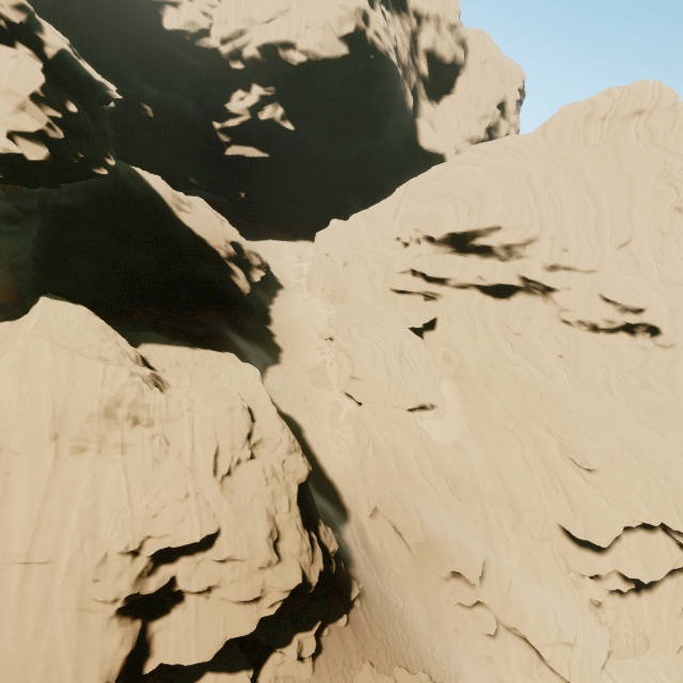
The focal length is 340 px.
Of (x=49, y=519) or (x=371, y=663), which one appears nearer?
(x=49, y=519)

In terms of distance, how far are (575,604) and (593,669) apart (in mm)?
4338

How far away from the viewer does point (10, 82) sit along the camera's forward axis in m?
16.1

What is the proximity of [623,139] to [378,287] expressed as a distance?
28.8m

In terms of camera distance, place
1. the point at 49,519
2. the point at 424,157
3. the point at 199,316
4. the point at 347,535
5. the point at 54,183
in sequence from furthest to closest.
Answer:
the point at 424,157, the point at 199,316, the point at 347,535, the point at 54,183, the point at 49,519

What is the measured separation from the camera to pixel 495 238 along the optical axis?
32.4 metres

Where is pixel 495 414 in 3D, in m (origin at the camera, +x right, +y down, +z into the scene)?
(13.60, 6.45, 30.11)

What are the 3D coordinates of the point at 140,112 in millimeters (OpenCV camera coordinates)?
(-26950, -30667, 45750)

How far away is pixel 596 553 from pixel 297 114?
67412mm

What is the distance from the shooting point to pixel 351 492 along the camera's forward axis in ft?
84.1

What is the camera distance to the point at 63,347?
50.1 ft

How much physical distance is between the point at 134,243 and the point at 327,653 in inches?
1253

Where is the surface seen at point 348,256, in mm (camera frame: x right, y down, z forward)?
(868, -10621, 42750)

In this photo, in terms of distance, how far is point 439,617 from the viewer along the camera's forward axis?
22.7 meters

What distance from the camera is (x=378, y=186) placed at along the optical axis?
75.9 meters

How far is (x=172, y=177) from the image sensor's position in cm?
5125

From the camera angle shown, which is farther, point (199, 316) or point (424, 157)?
point (424, 157)

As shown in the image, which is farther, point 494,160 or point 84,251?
point 494,160

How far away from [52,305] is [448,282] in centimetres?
3206

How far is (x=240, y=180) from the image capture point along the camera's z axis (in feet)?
193

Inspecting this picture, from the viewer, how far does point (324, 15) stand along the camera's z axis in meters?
51.1

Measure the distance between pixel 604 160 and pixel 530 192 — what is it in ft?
31.2

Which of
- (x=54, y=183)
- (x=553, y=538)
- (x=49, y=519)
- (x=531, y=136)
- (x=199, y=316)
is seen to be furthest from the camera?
(x=531, y=136)
